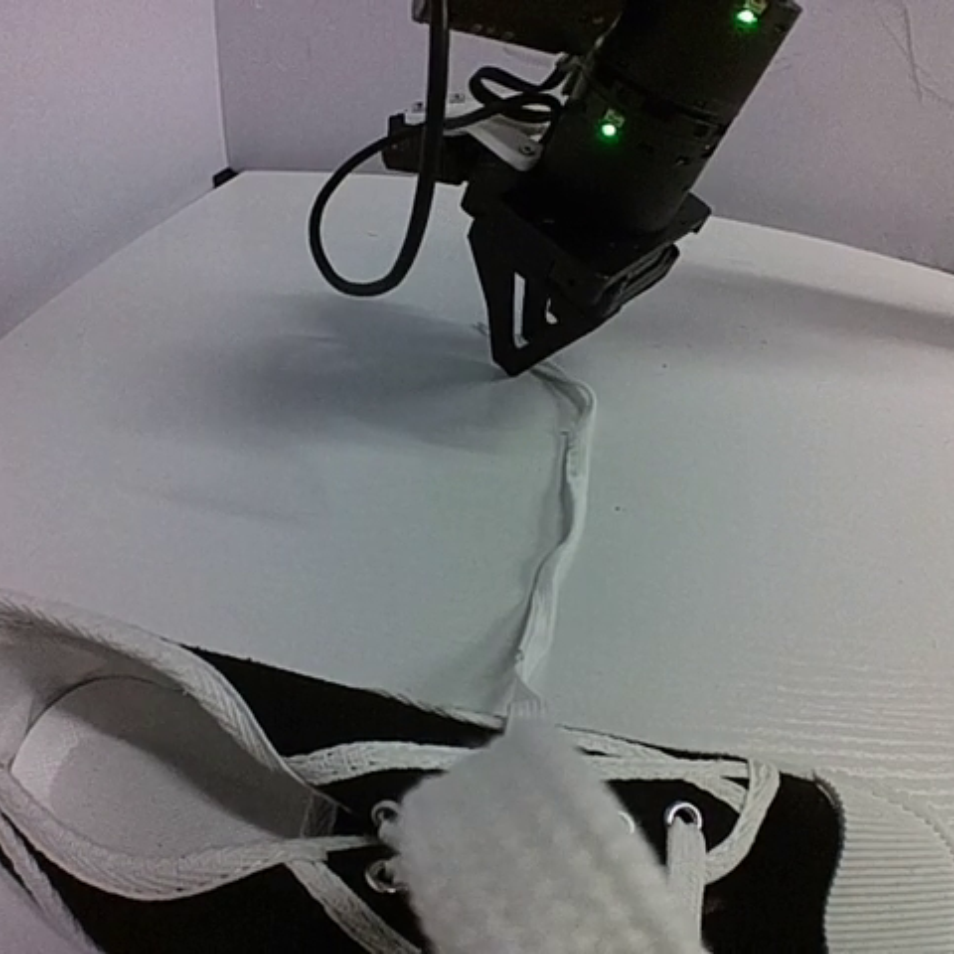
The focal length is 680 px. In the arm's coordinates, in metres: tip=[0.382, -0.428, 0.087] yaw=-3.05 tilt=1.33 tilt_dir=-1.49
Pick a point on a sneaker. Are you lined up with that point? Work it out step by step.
Sneaker: pixel (181, 799)
Where the gripper would land if lowered straight down: (521, 921)
Gap right in the picture ≈ -0.082 m
Gap up in the picture ≈ 0.015 m
Picture right, in the arm's axes = (cos(yaw), sin(yaw)) = (cos(-3.05), sin(-3.05)) = (-0.996, -0.091)
Picture up, in the arm's axes = (-sin(yaw), cos(yaw)) = (0.091, -0.996)
Move = gap right · picture right + gap up · picture up = -0.082 · (-0.996, -0.091) + 0.015 · (0.091, -0.996) = (0.083, -0.007) m
New position = tip + move = (0.382, -0.428) + (0.083, -0.007) = (0.465, -0.435) m
Length of the move = √(0.083² + (-0.007)²) = 0.083 m
Lined up (within 0.02 m)? 0.083 ≥ 0.02, so no
